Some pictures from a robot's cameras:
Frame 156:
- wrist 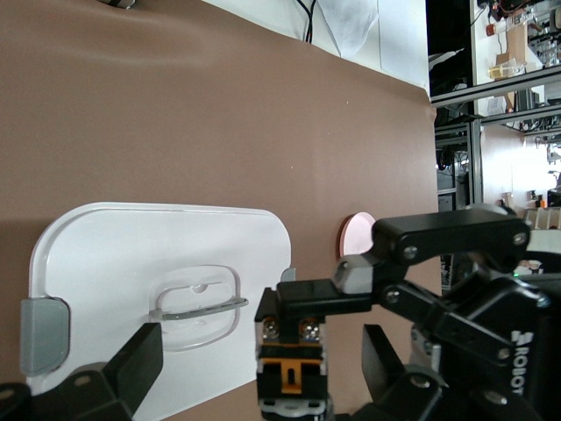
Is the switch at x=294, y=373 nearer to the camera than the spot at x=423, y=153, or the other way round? Of the spot at x=423, y=153 and the switch at x=294, y=373, the shallower in depth is the switch at x=294, y=373.
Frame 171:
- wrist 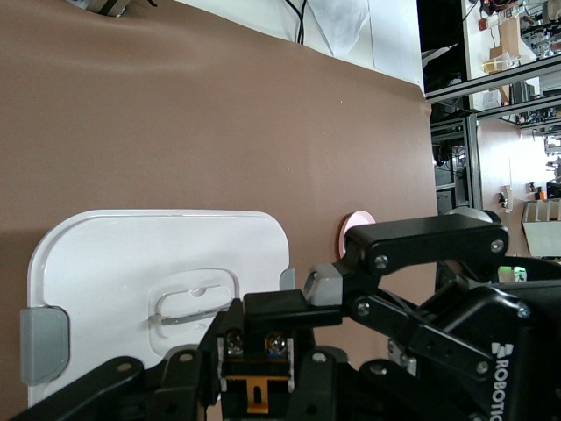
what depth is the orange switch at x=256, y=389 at The distance between the lens and the orange switch at x=256, y=389 is 12.7 centimeters.
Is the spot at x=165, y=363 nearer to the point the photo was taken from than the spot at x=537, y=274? Yes
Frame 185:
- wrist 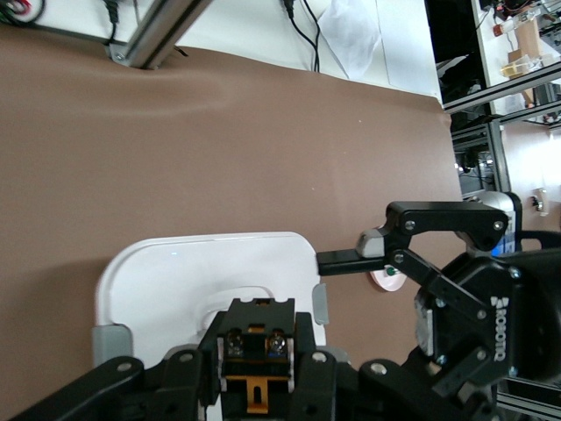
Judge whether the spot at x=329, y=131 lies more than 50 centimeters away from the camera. Yes
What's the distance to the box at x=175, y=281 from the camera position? From the lens, the box at x=175, y=281 is about 39.6 centimeters away.
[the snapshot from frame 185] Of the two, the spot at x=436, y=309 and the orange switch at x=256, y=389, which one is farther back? Between the spot at x=436, y=309 and the orange switch at x=256, y=389, the object deeper in the scene is the spot at x=436, y=309.
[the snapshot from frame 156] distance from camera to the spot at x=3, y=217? The distance from the camera to the spot at x=3, y=217 is 39.5 centimeters.
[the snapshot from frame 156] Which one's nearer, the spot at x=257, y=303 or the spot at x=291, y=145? Of the spot at x=257, y=303 and the spot at x=291, y=145, the lower depth value goes to the spot at x=257, y=303.
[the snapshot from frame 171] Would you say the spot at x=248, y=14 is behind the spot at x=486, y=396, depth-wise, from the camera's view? Yes
